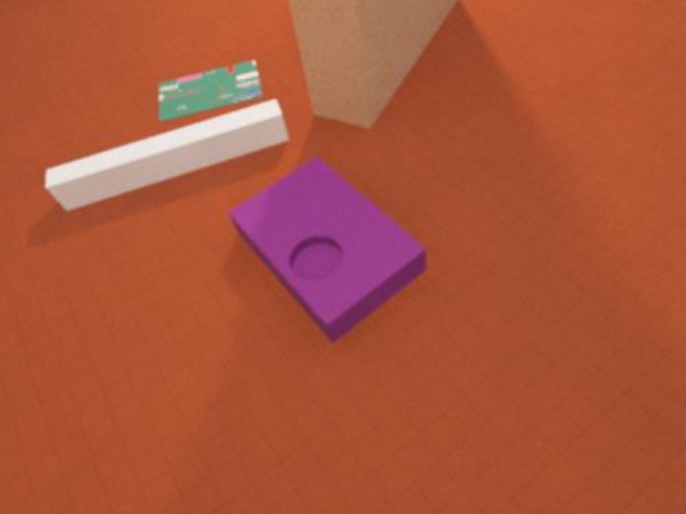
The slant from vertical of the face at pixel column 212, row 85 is 90°.
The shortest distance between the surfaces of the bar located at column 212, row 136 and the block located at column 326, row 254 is 5.1 cm.
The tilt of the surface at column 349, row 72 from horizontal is 90°.
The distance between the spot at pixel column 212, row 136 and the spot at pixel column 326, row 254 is 13.1 cm.
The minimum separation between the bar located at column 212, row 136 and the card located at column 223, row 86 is 4.4 cm.
